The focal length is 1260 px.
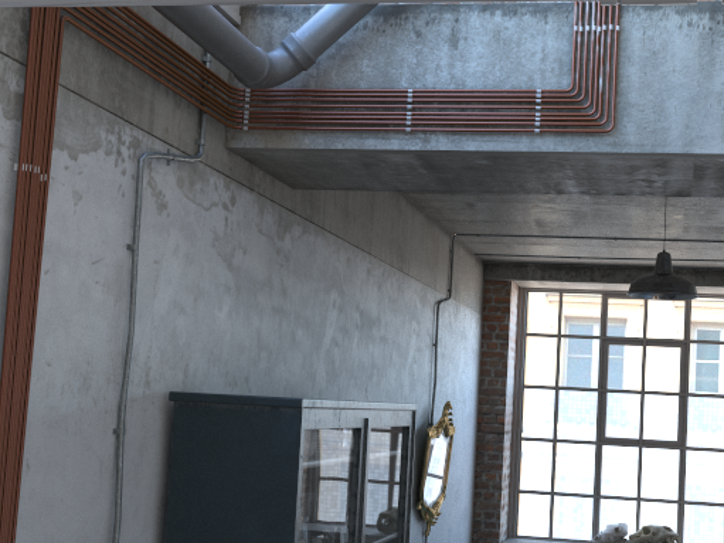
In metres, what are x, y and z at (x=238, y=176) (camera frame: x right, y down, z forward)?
(-0.58, -0.45, 6.02)

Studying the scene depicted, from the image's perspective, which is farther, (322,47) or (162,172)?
(322,47)

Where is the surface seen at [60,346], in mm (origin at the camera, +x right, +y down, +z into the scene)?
(-1028, 257, 4329)

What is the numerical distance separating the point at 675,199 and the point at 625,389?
5386mm

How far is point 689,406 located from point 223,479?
9875 millimetres

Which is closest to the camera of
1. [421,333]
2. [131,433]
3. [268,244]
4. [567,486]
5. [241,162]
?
[131,433]

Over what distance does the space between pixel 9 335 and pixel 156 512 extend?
1.51 metres

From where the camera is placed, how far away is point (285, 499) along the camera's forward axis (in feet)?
16.5

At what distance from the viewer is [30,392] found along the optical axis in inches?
163

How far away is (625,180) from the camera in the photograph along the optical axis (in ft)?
19.8

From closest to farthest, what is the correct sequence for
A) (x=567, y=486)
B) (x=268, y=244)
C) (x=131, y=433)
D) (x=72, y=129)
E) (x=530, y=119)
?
(x=72, y=129), (x=131, y=433), (x=530, y=119), (x=268, y=244), (x=567, y=486)

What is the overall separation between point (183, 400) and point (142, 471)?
33 centimetres

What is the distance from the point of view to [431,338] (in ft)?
35.9

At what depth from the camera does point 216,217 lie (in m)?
5.74

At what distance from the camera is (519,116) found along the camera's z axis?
548cm

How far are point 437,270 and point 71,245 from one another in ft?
22.7

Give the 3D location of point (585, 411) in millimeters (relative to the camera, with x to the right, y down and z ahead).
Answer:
(2559, 1603, 14245)

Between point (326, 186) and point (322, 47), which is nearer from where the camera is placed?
point (322, 47)

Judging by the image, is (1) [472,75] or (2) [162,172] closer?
(2) [162,172]

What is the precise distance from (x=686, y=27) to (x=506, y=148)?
36.4 inches

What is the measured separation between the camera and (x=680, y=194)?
632cm

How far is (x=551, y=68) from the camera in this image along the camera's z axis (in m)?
5.50

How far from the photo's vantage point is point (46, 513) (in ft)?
14.0
